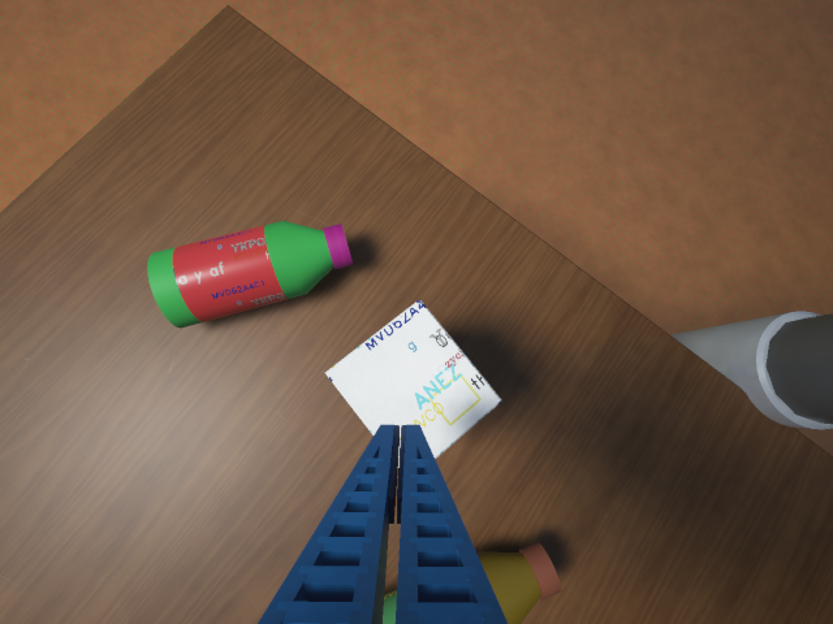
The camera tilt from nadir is 11 deg.
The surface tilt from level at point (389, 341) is 0 deg.
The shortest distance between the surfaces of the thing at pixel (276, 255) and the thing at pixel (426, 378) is 60 mm.
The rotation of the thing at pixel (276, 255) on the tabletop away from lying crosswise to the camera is 17 deg.
